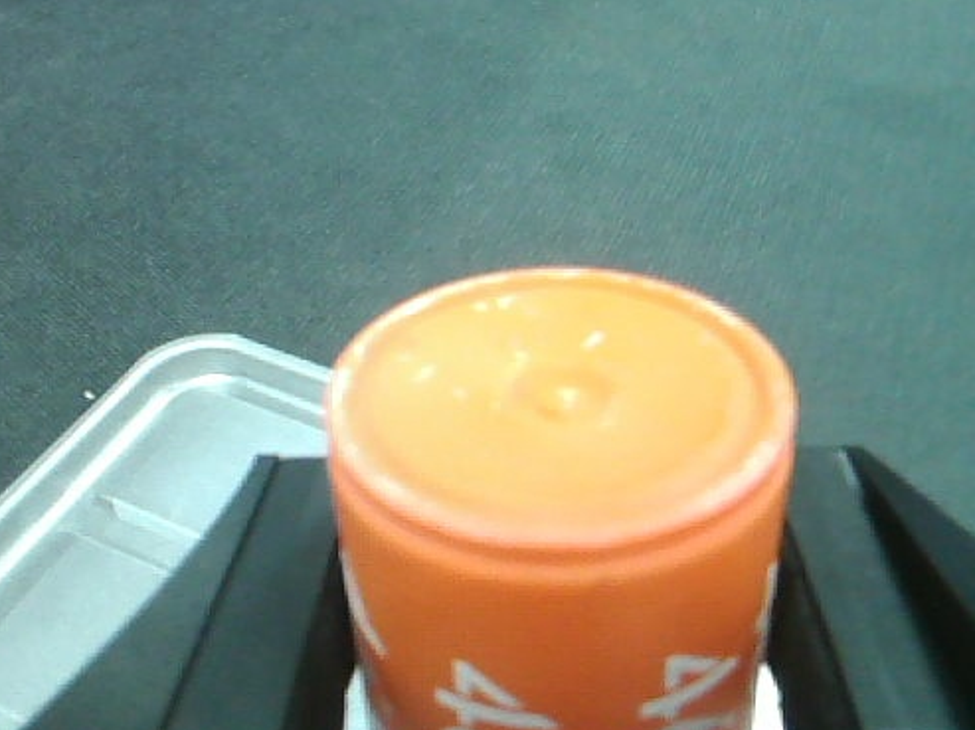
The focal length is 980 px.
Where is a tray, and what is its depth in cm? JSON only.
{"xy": [80, 541], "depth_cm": 20.3}
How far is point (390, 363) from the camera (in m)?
0.094
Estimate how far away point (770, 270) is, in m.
0.290
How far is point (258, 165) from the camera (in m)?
0.310
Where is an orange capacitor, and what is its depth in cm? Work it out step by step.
Position in the image: (562, 459)
Edge pixels: (339, 513), (784, 513)
Apparent size = 784 − 339 = 445 px
Physical size ≈ 3.8 cm
Depth = focal length × physical size ÷ apparent size = 980 × 3.8 ÷ 445 = 8.4 cm
